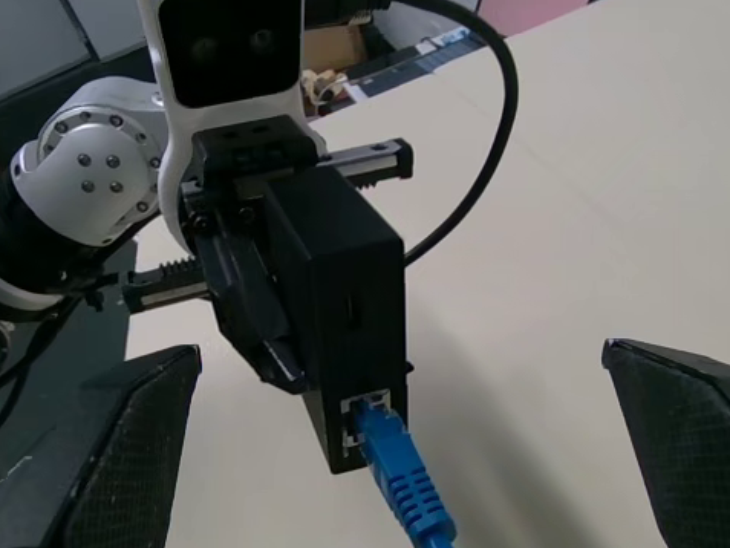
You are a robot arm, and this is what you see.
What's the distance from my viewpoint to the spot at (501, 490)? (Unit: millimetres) 300 millimeters
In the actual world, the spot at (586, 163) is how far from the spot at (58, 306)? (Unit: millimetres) 387 millimeters
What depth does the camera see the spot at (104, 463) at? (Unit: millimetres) 63 millimeters
